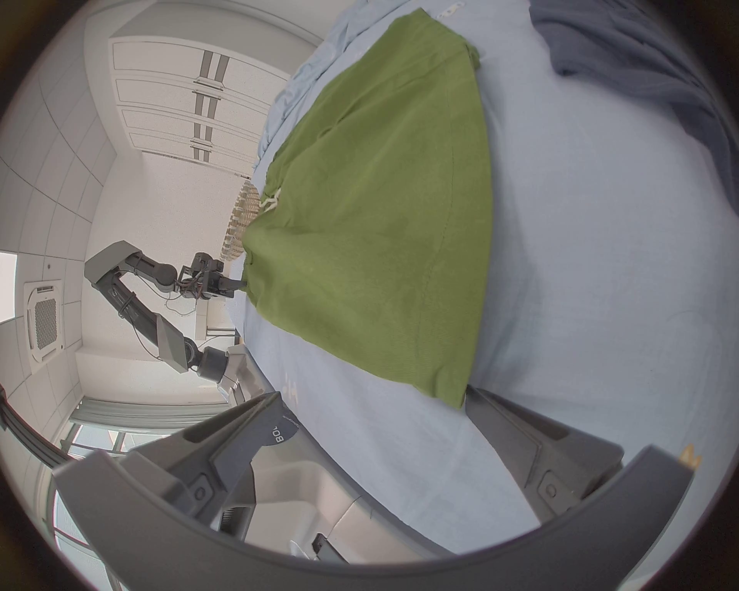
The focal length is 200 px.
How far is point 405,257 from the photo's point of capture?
110 mm

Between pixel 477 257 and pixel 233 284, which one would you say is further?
pixel 233 284

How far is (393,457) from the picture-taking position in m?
0.11

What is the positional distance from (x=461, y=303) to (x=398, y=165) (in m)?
0.10

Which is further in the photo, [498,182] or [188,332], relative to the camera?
[188,332]

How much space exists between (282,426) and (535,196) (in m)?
0.32

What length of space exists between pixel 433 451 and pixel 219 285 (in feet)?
1.70

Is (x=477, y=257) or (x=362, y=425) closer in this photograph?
(x=477, y=257)

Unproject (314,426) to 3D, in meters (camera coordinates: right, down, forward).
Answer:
(-0.057, 0.138, 0.185)

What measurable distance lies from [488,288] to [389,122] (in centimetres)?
14.6

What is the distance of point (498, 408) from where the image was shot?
6.2cm

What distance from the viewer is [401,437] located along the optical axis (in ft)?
0.36

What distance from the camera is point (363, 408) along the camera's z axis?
0.447 ft

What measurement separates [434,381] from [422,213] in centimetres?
9.2

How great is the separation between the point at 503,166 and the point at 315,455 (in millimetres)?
290

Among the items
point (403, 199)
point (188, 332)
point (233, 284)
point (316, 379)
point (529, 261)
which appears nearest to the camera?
point (529, 261)

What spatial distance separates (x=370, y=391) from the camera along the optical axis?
0.13 m

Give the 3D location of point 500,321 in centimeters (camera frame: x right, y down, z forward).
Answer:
(6.0, 1.2, 8.1)

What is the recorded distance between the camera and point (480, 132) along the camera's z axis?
0.265ft

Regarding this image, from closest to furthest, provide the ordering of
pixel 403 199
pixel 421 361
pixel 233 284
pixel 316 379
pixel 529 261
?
pixel 529 261 < pixel 421 361 < pixel 403 199 < pixel 316 379 < pixel 233 284

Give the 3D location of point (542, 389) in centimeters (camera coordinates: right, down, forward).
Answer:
(7.3, 3.9, 6.2)

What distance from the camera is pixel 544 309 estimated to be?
6.7 centimetres

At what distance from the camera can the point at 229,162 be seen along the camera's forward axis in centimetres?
164.6
